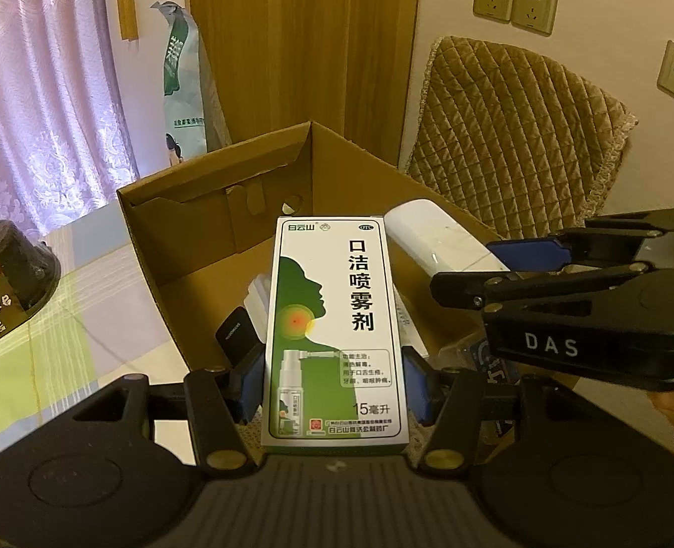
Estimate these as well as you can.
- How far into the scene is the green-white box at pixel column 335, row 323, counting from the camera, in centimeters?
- Depth: 14.8cm.
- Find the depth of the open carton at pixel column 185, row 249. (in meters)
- Around 0.355m.
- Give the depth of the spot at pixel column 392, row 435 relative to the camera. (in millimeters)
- It's about 123mm away.
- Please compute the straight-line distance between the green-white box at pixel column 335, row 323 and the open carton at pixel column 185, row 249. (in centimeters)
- About 26.0cm, straight-line.
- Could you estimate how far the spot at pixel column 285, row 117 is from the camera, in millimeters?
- Depth: 611mm.
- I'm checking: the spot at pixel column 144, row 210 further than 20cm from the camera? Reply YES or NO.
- YES
